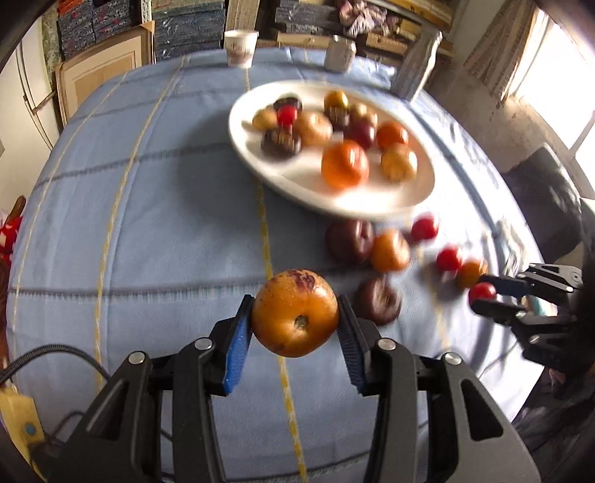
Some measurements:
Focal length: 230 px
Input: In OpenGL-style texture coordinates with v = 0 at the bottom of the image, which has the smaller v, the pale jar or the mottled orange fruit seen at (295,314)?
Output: the mottled orange fruit
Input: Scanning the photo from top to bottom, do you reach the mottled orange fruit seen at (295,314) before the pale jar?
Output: no
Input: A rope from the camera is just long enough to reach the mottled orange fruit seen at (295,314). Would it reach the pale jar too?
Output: no
